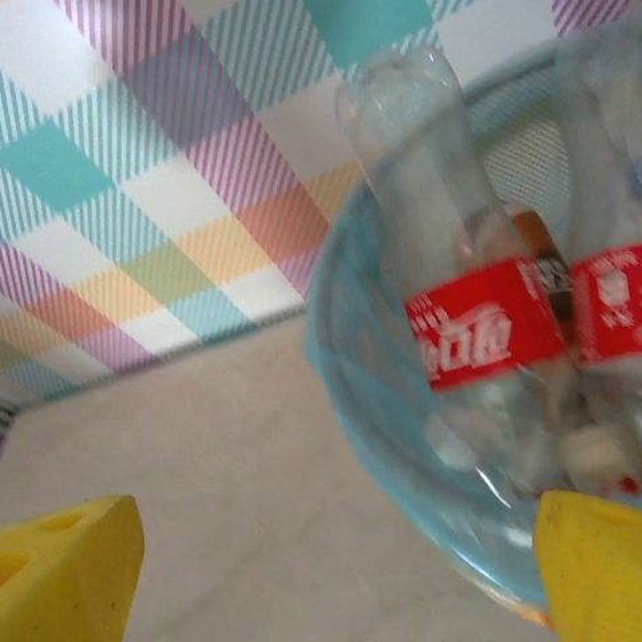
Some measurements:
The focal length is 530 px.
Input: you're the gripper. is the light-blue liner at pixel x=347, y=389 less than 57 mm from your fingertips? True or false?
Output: false
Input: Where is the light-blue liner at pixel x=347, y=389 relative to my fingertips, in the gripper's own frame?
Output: 6 mm right, 51 mm down and 119 mm forward
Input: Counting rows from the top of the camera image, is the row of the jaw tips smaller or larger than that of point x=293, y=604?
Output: smaller
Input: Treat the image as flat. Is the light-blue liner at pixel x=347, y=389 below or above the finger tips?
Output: above
